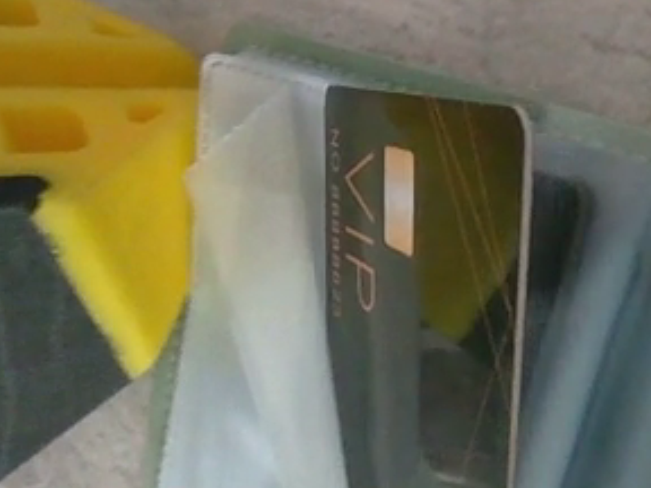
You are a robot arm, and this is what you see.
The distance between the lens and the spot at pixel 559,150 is 0.114 metres.
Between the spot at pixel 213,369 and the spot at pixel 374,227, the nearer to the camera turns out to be the spot at pixel 374,227.
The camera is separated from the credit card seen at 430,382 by 0.109 metres.
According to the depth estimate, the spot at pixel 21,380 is 0.129 metres from the camera.
